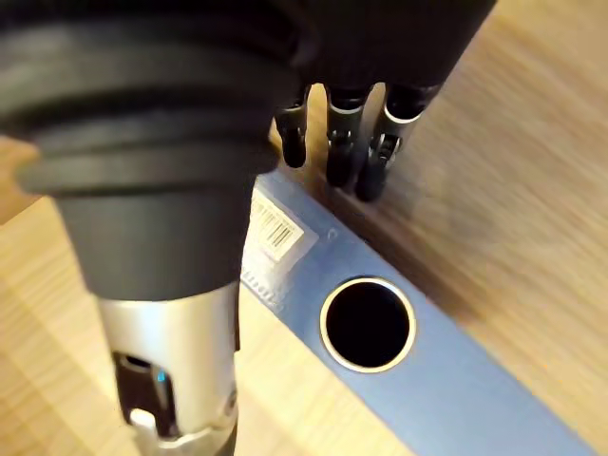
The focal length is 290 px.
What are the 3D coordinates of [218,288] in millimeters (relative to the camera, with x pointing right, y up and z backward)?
(-15, -10, -57)

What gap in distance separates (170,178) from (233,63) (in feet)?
0.066

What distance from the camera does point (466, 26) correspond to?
2.35 inches

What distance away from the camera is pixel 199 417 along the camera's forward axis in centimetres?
5.9

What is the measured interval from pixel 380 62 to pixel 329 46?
0.013m

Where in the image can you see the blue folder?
[455, 380]

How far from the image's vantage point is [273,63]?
1.95 inches

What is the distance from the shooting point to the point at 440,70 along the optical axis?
72 millimetres

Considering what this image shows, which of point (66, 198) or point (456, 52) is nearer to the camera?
point (66, 198)

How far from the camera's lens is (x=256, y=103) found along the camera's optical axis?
1.93 inches

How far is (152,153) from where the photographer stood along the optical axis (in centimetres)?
4.4

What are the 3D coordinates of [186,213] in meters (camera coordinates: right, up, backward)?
(-0.019, 0.004, -0.050)

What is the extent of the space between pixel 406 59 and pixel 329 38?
1.8cm

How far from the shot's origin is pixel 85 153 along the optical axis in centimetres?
4.4

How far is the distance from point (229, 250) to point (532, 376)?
20.2cm

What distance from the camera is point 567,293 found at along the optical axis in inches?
6.82
